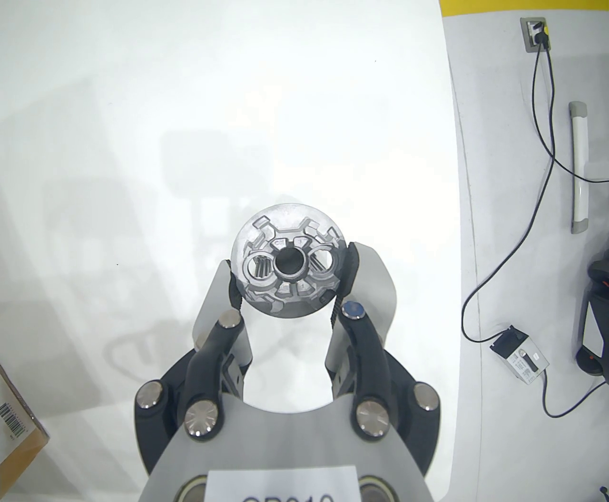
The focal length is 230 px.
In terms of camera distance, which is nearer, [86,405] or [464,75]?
[86,405]

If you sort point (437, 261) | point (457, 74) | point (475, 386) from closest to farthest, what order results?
point (437, 261)
point (457, 74)
point (475, 386)

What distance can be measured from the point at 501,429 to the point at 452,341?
48.58 inches

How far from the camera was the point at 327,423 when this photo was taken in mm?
58

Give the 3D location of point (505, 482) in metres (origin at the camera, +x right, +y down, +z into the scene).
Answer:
(0.992, 1.037, 0.949)

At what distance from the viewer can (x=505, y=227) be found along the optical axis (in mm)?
764

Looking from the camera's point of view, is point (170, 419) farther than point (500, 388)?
No

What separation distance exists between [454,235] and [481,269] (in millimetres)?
810

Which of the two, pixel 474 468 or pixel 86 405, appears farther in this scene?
pixel 474 468

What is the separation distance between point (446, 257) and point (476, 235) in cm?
77.3

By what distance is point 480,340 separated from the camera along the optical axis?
0.83 m

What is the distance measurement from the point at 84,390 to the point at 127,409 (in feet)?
0.14

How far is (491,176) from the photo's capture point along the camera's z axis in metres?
0.73

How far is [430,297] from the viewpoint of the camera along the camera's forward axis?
0.610 feet

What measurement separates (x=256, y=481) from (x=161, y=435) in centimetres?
3.0

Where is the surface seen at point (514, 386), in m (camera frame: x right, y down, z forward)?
(0.921, 0.531, 0.892)

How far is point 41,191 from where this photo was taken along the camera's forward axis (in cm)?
16.2

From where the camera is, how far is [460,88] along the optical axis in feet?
2.22

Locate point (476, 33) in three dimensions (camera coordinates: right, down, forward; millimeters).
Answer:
(609, -758, 652)

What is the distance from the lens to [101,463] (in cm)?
21.3

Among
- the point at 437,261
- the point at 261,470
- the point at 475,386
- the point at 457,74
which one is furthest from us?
the point at 475,386

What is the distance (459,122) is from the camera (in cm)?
69.1

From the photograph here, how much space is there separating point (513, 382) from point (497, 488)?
56.5 centimetres
